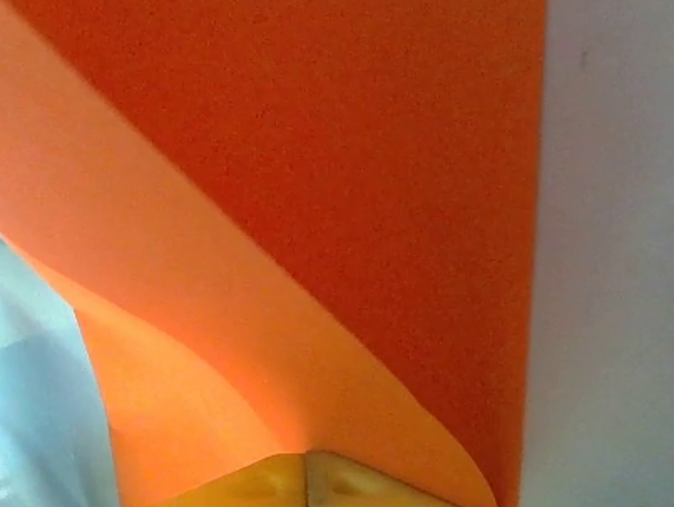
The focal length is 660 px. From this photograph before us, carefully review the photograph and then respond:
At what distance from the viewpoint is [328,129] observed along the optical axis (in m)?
0.070

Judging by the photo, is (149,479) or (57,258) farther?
(149,479)

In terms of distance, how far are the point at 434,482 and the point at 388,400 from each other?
0.038 feet

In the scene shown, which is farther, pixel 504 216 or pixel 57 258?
pixel 57 258

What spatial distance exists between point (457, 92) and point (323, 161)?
0.057ft

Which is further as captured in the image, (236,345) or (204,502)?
(236,345)

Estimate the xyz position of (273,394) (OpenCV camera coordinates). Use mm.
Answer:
(-10, 21, 97)

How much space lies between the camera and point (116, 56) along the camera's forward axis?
7.9 centimetres

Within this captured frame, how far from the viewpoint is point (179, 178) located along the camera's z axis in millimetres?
83

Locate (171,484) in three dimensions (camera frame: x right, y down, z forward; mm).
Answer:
(-35, 49, 137)

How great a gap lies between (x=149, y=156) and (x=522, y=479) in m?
0.058

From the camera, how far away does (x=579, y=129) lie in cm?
5.5

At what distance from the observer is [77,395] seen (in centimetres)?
16.7

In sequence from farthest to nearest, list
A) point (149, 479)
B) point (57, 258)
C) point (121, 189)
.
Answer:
point (149, 479)
point (57, 258)
point (121, 189)

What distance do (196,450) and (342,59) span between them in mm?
87

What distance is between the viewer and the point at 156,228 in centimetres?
9.4

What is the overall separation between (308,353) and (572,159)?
1.69 inches

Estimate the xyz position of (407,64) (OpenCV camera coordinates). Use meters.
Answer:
(0.007, -0.018, 0.063)

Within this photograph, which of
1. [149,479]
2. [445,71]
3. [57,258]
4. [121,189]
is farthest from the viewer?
[149,479]

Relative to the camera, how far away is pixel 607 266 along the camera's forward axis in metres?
0.056

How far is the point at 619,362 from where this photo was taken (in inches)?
2.27

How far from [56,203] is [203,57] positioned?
0.156 feet

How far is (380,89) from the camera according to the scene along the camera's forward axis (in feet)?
0.215
